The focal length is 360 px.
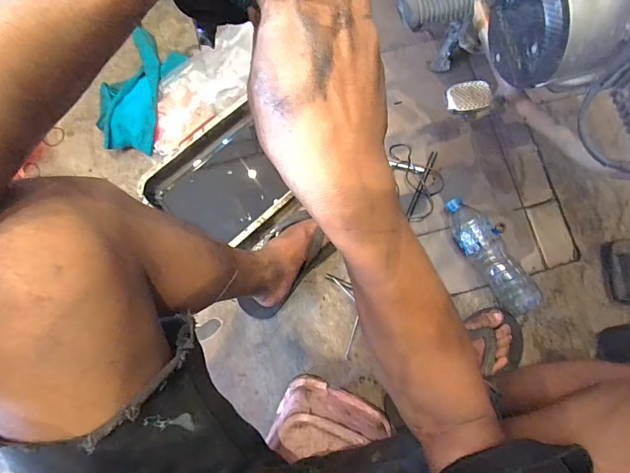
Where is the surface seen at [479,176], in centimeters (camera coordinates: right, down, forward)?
(33.8, -12.3, 72.5)

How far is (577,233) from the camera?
69.8 centimetres

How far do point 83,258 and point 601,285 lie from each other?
2.731ft

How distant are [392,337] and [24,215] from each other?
231 millimetres

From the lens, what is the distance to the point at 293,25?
0.170 meters

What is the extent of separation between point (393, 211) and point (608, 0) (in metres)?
0.380

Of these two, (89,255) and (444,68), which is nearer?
(89,255)

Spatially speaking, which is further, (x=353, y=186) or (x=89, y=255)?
(x=89, y=255)

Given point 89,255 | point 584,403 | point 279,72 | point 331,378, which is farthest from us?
point 331,378

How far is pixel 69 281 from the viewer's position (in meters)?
0.212

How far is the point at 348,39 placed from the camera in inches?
6.94

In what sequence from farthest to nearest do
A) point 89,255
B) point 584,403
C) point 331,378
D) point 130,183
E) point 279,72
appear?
point 130,183 → point 331,378 → point 584,403 → point 89,255 → point 279,72

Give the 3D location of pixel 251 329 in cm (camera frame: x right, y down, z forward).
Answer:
(-11.6, 17.4, 68.4)

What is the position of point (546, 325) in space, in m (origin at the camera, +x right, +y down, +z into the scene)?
(0.436, 0.166, 0.660)

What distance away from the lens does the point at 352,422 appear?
1.792 ft

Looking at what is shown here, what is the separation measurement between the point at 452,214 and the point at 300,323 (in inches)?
14.04

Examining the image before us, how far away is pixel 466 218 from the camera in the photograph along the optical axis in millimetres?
655

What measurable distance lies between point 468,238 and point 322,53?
1.830ft

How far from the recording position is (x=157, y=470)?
30.2 centimetres

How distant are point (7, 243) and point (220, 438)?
0.268 metres

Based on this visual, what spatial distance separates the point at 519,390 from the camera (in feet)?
1.114

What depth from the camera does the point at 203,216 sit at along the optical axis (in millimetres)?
772

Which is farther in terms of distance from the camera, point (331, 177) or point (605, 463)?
point (605, 463)
